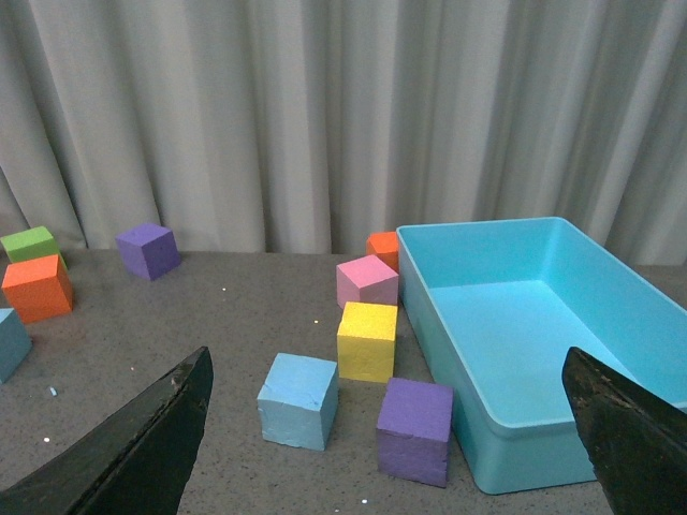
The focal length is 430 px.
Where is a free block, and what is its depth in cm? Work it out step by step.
Pixel: (298, 392)
Opposite edges: (289, 444), (306, 356)
Size in the image = sqrt((306 - 289)^2 + (444 - 356)^2) = 90 px
Real size: about 8.3 cm
Distance from the camera = focal length * real size / size in the image = 430 * 8.3 / 90 = 39.7 cm
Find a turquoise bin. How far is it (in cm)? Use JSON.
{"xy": [501, 294], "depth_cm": 61.3}
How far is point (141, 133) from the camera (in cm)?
65.2
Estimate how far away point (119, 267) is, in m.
0.692
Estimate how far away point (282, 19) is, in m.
0.550
